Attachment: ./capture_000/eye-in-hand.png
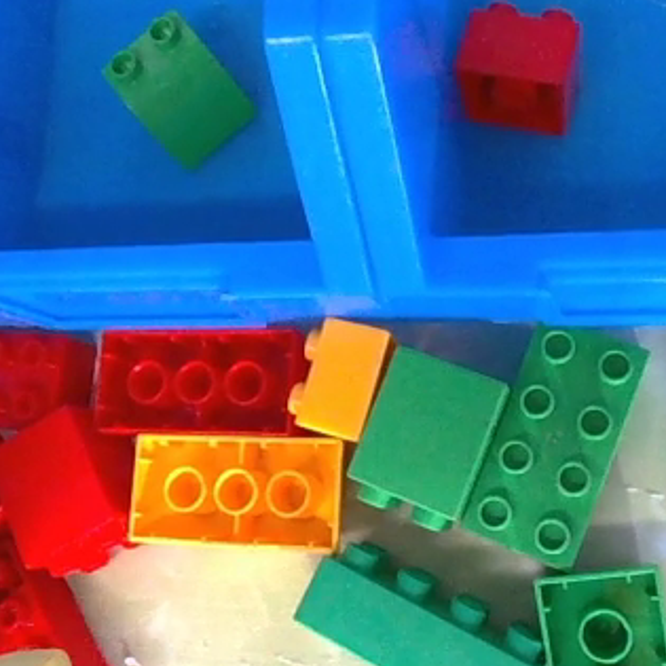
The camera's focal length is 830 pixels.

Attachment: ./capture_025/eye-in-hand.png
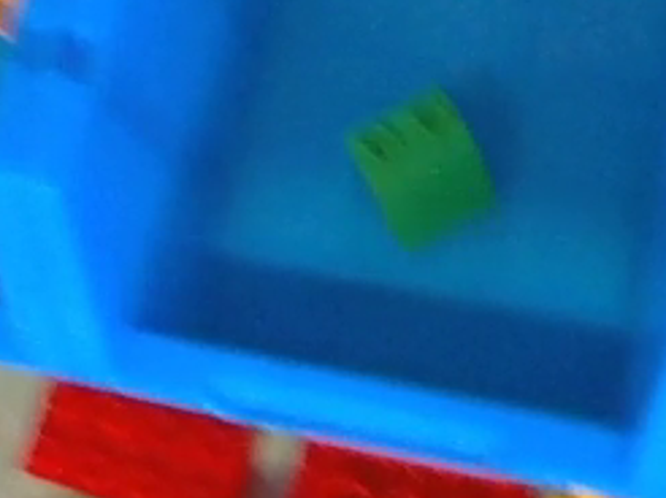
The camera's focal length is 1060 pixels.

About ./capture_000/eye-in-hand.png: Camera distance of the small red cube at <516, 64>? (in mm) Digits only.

229

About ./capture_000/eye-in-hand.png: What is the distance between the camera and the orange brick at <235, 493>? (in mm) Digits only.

240

